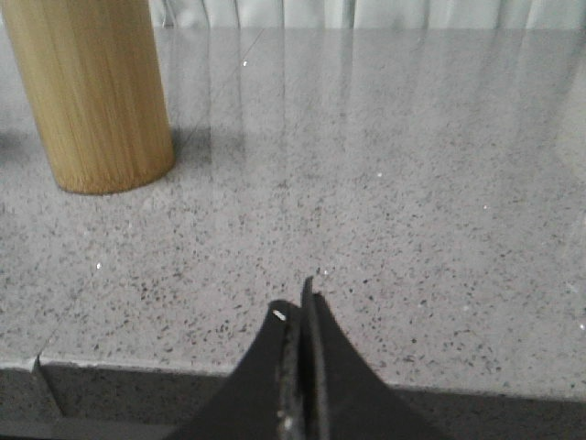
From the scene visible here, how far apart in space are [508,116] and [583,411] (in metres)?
0.284

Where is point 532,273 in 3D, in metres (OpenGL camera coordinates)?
(0.118, -0.031, -0.221)

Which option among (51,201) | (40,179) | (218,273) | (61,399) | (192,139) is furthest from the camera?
(192,139)

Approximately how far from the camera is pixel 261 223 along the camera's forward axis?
261 millimetres

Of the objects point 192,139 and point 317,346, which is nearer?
point 317,346

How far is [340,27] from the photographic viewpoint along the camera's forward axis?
710mm

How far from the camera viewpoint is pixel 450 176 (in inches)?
12.01

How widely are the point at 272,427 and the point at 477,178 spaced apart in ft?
0.902

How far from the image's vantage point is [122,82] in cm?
26.2

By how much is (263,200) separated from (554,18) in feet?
2.060

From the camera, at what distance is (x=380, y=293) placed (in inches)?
8.30

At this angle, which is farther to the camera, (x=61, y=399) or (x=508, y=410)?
(x=61, y=399)

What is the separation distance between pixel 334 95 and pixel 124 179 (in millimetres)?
237

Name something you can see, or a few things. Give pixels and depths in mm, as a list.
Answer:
- bamboo holder (91,91): 256 mm

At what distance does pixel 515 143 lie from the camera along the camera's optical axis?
13.65 inches

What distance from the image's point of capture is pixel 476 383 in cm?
17.0

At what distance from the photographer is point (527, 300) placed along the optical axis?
0.206 metres

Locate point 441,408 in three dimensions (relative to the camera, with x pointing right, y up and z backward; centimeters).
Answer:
(5.8, -7.5, -17.3)
